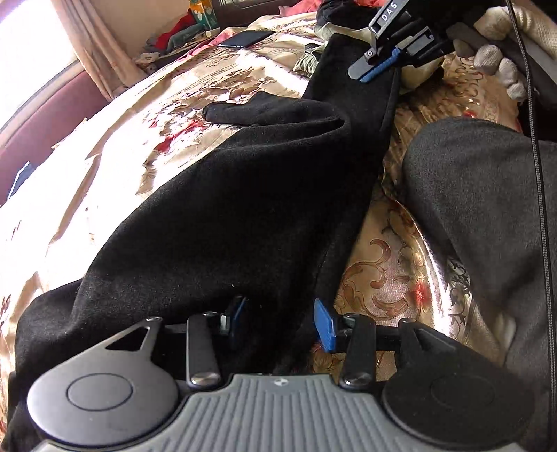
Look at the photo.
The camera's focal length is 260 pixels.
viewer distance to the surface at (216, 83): 48.7 centimeters
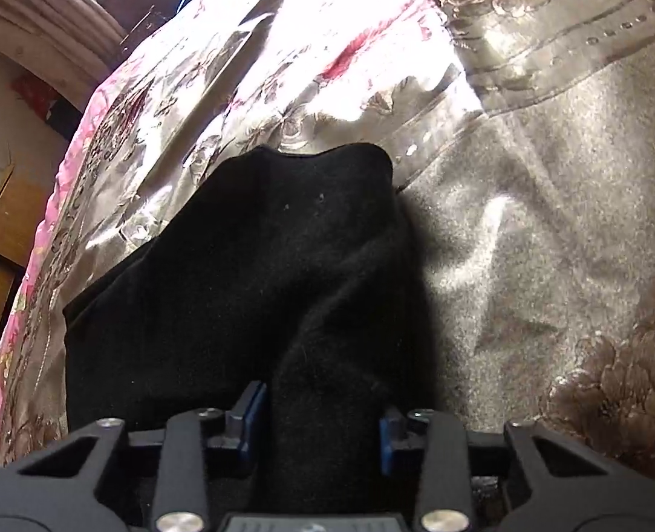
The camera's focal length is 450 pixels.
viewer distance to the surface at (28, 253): 125.8 centimeters
